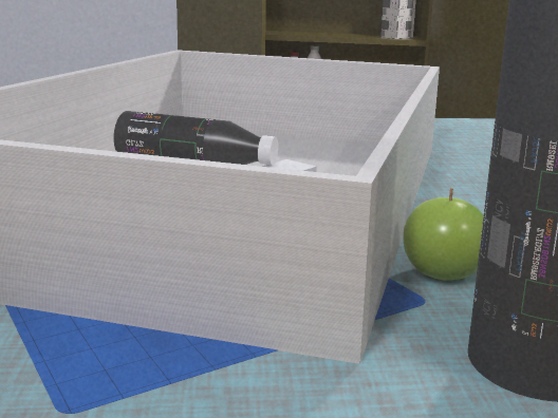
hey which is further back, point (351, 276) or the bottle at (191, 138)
The bottle at (191, 138) is deeper.
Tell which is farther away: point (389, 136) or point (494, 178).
My answer is point (389, 136).
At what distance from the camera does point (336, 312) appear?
It's 42 cm away.
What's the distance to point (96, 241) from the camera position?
About 46 cm.
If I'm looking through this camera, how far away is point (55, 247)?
Roughly 47 cm from the viewpoint.
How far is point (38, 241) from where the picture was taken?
47 cm.
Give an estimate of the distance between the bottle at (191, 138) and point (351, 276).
Estimated: 34 cm.
